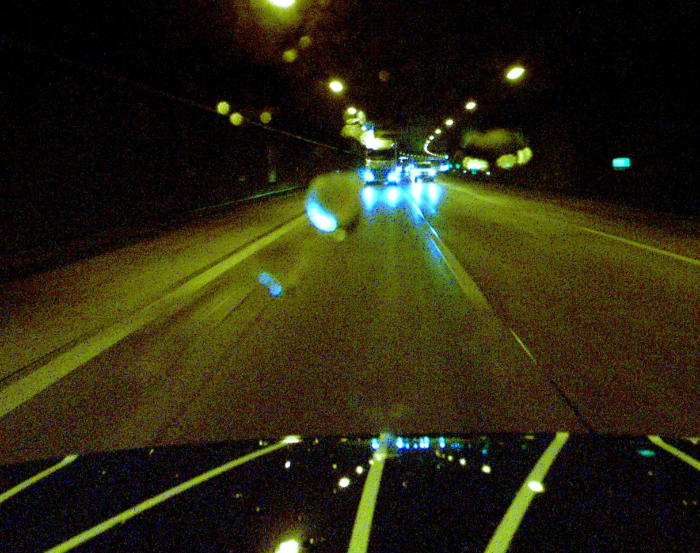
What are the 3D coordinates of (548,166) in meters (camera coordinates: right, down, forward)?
(12.00, -6.47, 30.23)

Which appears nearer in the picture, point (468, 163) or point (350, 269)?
point (350, 269)

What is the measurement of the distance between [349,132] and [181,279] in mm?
43082

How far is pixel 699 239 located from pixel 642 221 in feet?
12.1

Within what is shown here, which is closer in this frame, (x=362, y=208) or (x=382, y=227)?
(x=382, y=227)

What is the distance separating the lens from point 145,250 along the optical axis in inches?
449

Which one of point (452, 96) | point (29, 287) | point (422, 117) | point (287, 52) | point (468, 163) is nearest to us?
point (29, 287)

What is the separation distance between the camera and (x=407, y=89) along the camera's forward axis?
1032 inches

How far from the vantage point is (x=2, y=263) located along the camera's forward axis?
30.1ft

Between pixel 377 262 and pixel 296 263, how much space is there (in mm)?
1414

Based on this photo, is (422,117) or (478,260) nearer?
(478,260)

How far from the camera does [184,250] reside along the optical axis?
11.2m

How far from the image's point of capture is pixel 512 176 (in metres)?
40.3

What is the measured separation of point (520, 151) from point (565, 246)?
2888 centimetres

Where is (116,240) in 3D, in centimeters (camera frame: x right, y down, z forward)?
(-518, -86, 1215)

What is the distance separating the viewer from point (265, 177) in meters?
27.1

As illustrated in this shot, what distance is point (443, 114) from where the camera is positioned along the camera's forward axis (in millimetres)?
33663

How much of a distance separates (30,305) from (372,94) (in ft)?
78.3

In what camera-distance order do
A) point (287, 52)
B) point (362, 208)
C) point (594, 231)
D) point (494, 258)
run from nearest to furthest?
point (494, 258) → point (594, 231) → point (287, 52) → point (362, 208)

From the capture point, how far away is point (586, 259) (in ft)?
29.6

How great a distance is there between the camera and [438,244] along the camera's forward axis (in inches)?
430

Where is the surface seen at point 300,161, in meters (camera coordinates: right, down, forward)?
(-3.57, -8.19, 37.24)

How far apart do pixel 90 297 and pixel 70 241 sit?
168 inches
